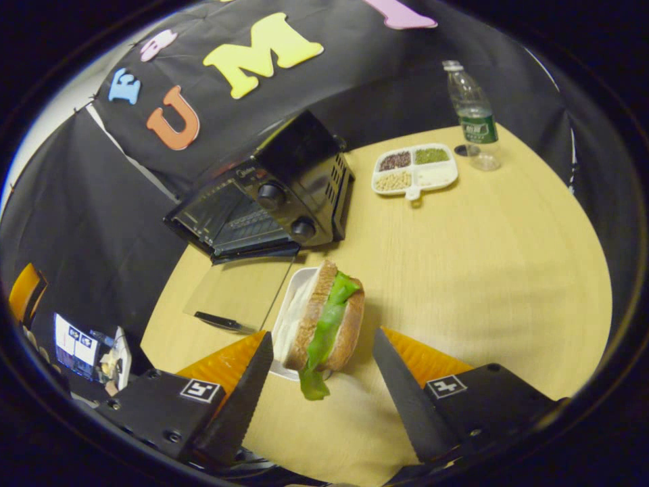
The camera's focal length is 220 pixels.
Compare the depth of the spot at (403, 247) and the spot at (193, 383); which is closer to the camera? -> The spot at (193, 383)
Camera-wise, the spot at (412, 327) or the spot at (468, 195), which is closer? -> The spot at (412, 327)
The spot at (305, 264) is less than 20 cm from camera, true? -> No
